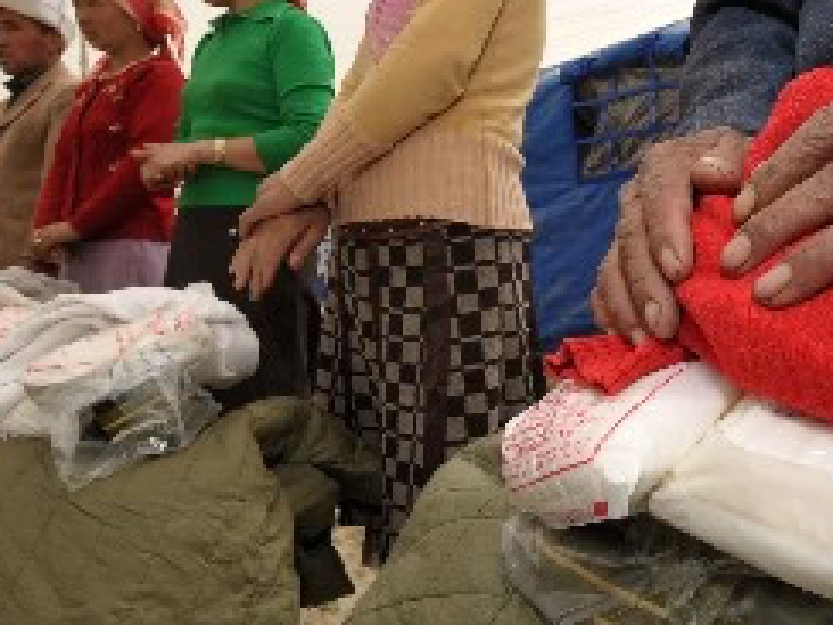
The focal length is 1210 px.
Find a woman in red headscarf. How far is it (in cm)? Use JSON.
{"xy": [428, 131], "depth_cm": 177.5}
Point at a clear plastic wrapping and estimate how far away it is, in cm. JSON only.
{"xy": [121, 414], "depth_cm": 151.0}
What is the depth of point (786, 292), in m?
0.708
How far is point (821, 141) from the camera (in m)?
0.737
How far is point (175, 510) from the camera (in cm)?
138.3
